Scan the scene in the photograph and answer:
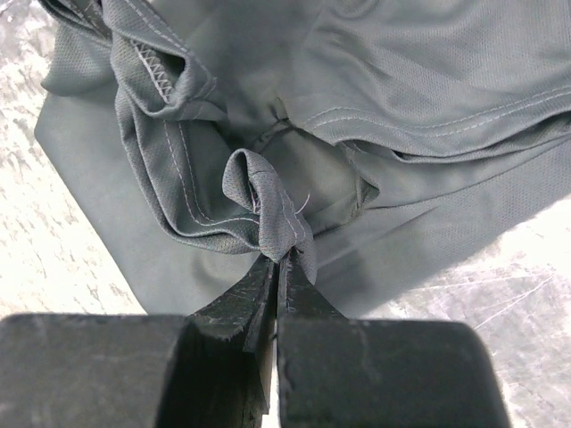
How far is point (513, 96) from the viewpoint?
6.93 inches

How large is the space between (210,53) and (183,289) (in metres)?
0.16

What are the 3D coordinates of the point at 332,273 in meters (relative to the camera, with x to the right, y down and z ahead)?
(0.025, 0.038, 0.218)

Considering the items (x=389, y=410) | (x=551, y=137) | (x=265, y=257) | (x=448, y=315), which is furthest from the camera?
(x=448, y=315)

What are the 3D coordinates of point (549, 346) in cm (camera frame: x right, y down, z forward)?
(13.8, 7.2, 18.6)

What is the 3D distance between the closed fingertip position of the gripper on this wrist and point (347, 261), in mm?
76

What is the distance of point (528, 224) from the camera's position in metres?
0.18

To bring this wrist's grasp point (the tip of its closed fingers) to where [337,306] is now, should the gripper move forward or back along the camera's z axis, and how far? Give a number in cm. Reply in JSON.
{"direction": "forward", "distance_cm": 7.0}

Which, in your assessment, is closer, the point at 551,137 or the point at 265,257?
the point at 265,257

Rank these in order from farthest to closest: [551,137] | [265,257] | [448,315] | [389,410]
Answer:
[448,315] → [551,137] → [265,257] → [389,410]

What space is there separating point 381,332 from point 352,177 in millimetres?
178

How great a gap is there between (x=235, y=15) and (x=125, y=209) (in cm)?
15.6

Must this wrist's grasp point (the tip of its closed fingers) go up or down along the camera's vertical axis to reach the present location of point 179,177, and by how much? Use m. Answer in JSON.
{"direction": "up", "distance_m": 0.033}

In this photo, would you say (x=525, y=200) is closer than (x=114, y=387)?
No

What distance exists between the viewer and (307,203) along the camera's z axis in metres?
0.22

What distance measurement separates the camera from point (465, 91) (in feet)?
0.60

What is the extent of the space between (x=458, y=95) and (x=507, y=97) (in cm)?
2.3

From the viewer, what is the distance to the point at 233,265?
0.779 ft

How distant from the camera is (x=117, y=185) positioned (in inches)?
10.20

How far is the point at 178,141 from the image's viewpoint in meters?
0.15

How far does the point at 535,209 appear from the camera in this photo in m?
0.18

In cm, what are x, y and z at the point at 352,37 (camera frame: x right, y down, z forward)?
(3.2, -9.3, 18.6)

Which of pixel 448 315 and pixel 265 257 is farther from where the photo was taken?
pixel 448 315

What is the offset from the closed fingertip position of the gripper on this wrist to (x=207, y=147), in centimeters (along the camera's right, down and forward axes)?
(-3.3, -4.8, 1.1)

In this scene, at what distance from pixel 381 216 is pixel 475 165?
0.185ft

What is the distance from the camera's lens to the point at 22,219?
29.6 centimetres

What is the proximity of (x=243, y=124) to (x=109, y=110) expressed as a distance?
11.2cm
